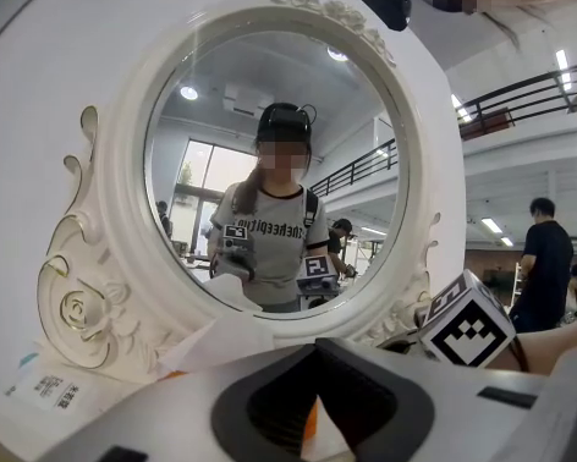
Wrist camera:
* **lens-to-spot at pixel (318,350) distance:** 8.9 centimeters
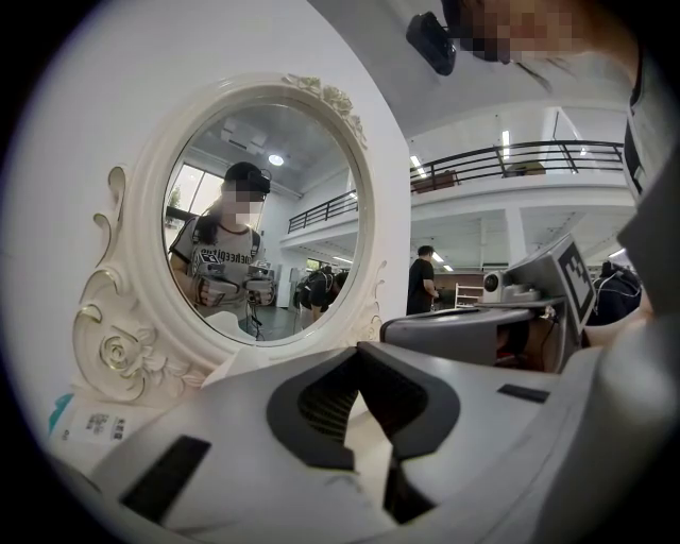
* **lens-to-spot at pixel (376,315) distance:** 45.6 centimeters
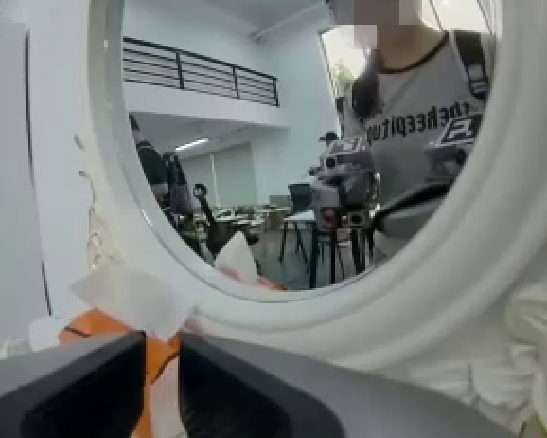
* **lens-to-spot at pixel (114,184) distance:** 33.5 centimeters
